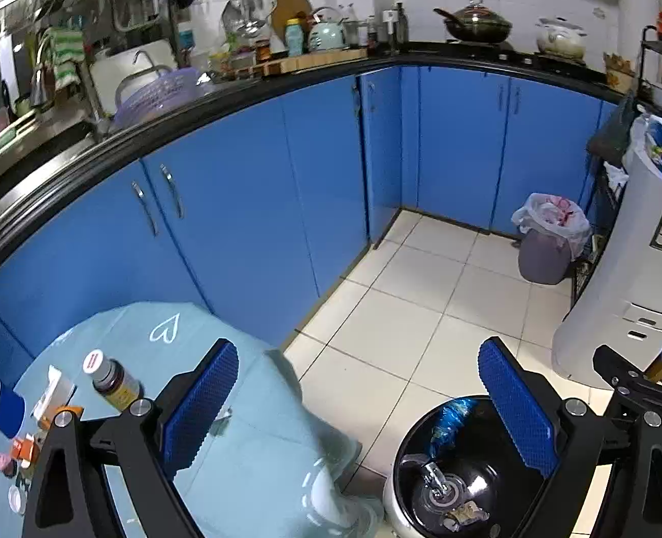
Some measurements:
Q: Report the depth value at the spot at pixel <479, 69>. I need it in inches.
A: I'd say 36 inches.
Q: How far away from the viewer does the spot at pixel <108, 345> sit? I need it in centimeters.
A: I'd estimate 34 centimeters.
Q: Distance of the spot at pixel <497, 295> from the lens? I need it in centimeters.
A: It's roughly 108 centimeters from the lens.
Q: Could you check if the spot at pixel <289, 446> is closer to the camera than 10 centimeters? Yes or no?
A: no
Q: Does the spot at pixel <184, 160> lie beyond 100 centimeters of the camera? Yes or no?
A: no
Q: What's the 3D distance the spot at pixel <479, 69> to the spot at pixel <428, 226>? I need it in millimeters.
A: About 778 millimeters apart.
